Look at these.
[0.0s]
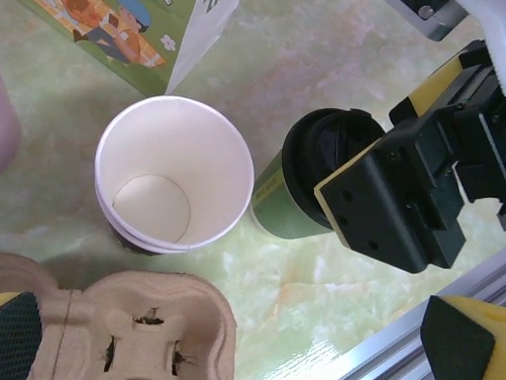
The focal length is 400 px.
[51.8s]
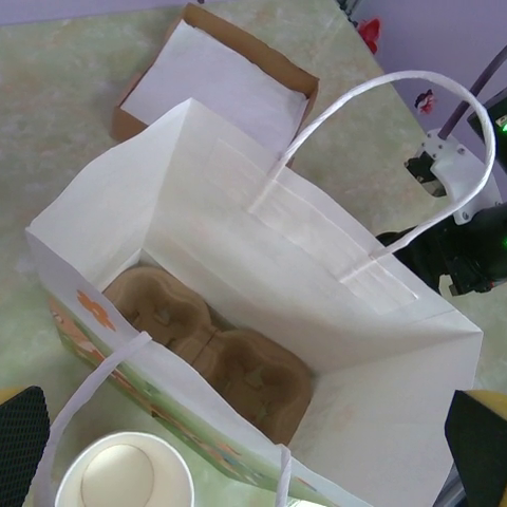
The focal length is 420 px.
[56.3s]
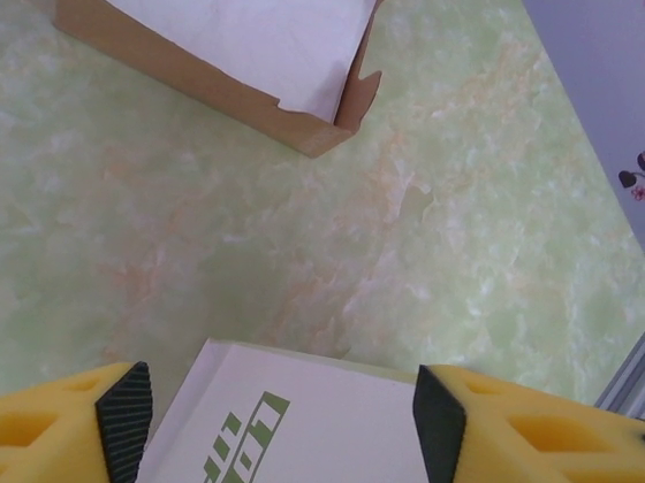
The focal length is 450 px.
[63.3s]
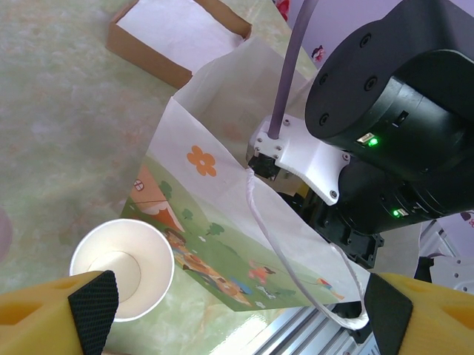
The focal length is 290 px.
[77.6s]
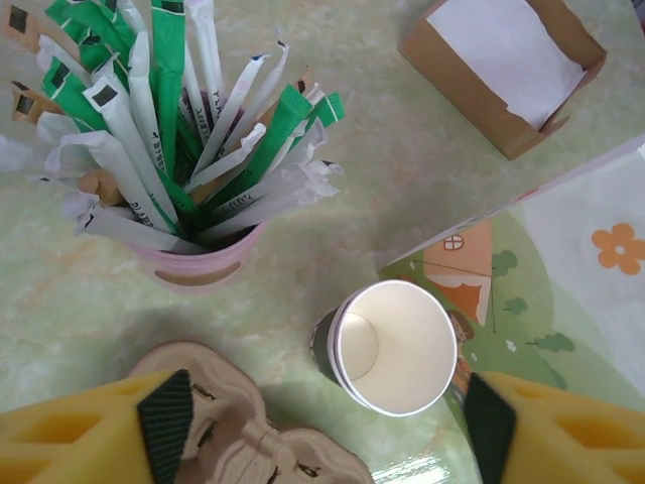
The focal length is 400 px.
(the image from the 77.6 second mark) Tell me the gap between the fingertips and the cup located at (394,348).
10.5 inches
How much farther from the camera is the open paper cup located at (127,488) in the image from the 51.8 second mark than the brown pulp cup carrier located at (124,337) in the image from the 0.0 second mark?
3.3 inches
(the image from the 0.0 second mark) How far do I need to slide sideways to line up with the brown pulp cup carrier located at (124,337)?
left: 2.9 inches
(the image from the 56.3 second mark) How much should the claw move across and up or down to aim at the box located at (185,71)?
left: 2.5 inches, up: 0.5 inches
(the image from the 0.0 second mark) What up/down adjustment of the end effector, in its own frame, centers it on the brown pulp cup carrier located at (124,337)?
down: 6.5 inches
